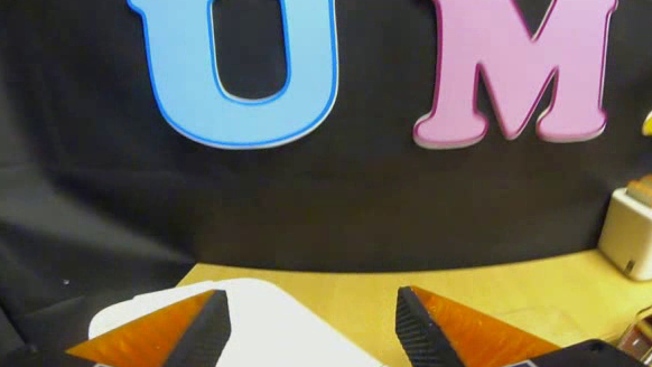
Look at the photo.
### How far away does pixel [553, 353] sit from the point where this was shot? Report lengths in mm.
Pixel [553, 353] sits about 75 millimetres away.

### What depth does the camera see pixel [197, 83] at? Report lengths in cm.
48.2 centimetres or so.

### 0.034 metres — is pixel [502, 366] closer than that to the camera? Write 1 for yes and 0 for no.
0

